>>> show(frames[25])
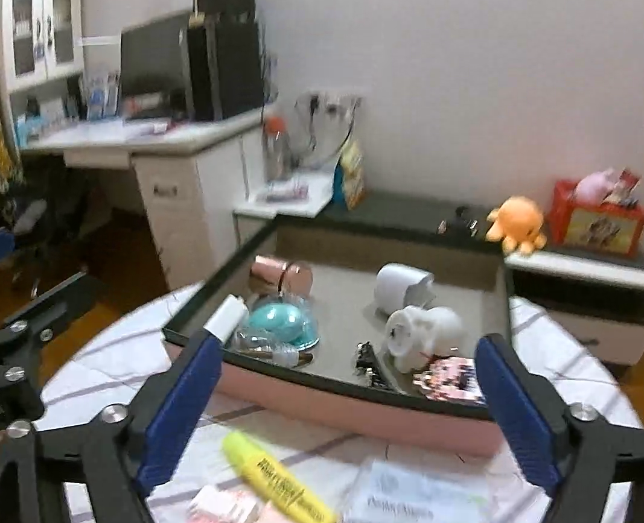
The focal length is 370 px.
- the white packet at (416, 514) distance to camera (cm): 17.6
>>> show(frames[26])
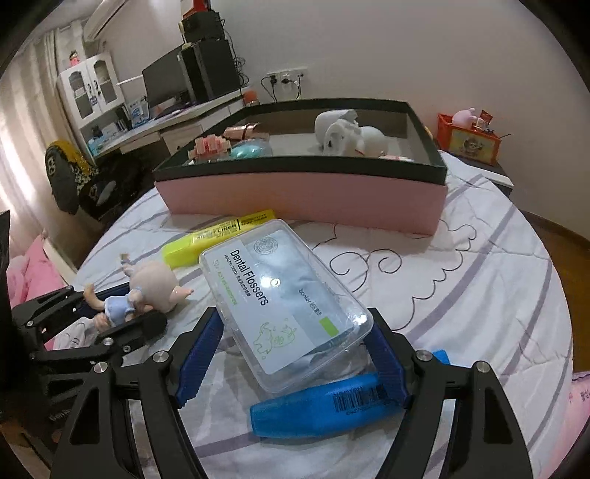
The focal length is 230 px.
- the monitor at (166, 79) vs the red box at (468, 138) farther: monitor
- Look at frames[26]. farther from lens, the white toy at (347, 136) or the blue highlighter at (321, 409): white toy
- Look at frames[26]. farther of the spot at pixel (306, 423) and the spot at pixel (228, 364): spot at pixel (228, 364)
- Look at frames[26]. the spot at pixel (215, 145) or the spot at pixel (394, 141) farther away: spot at pixel (394, 141)
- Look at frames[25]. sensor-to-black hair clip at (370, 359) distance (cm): 31.3
